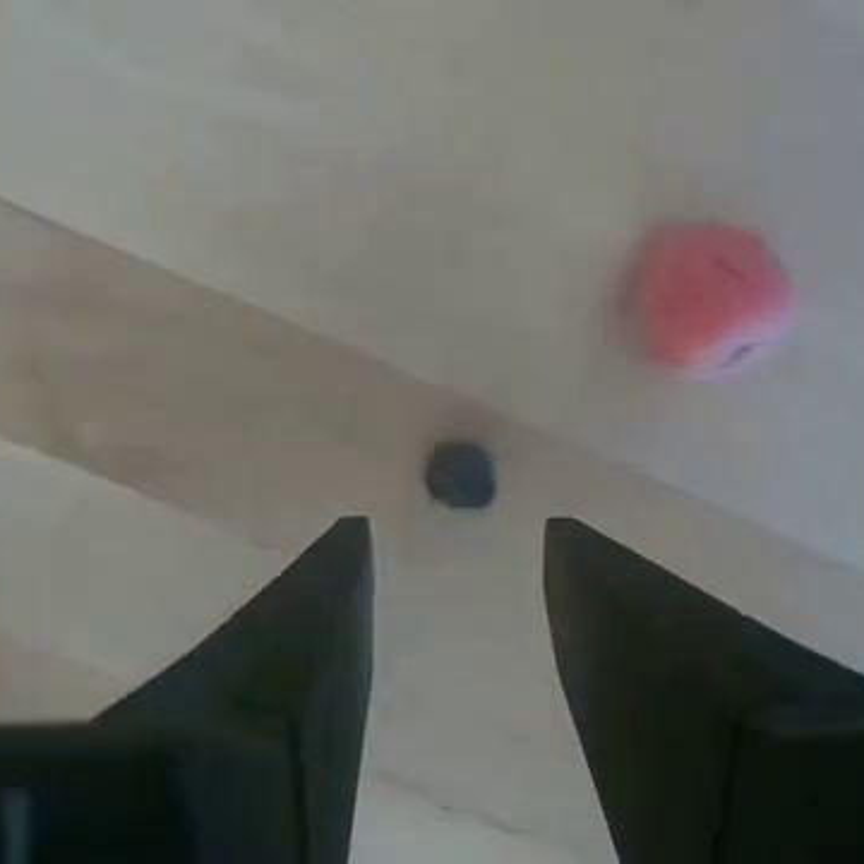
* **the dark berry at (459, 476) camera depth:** 17 centimetres
